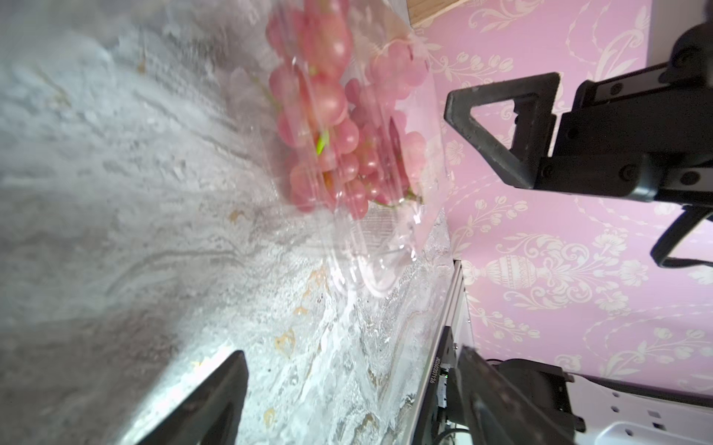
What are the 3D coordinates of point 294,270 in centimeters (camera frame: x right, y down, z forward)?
(-3.7, 3.0, 15.8)

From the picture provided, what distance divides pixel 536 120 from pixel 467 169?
0.426 metres

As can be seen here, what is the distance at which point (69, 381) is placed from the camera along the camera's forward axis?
0.251 ft

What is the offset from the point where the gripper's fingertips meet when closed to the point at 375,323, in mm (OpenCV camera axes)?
(21, 43, 143)

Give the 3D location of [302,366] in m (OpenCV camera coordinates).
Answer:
(-0.032, 0.086, 0.156)

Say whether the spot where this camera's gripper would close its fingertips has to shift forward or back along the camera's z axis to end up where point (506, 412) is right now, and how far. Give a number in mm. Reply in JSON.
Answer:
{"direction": "back", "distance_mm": 29}

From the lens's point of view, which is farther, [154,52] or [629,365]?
[629,365]

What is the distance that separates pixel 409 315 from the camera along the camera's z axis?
1.021 feet

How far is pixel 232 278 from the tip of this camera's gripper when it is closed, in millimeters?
70

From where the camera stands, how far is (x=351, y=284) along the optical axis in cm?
21.1

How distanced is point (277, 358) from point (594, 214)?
611 mm

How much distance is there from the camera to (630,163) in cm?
11.9

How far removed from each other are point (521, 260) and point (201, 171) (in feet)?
2.099

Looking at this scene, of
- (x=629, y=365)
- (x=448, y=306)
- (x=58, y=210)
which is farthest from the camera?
(x=629, y=365)

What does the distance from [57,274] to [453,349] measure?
484 mm

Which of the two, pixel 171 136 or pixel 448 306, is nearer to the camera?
pixel 171 136

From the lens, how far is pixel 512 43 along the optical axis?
0.461 meters

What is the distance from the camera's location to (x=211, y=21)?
12.7 centimetres

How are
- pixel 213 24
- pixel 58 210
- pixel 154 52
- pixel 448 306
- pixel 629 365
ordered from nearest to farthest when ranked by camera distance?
pixel 58 210 < pixel 154 52 < pixel 213 24 < pixel 448 306 < pixel 629 365

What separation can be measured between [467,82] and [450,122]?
1.509ft

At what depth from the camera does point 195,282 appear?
109mm

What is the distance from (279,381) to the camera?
141mm

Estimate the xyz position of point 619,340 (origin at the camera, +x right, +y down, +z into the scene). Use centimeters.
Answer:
(55.0, 23.6, 51.6)

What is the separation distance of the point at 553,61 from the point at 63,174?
2.056 feet

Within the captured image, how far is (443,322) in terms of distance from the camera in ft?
1.419

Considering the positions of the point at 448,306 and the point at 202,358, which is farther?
the point at 448,306

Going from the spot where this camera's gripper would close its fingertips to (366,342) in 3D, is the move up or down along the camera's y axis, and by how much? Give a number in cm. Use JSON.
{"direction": "down", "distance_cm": 5.1}
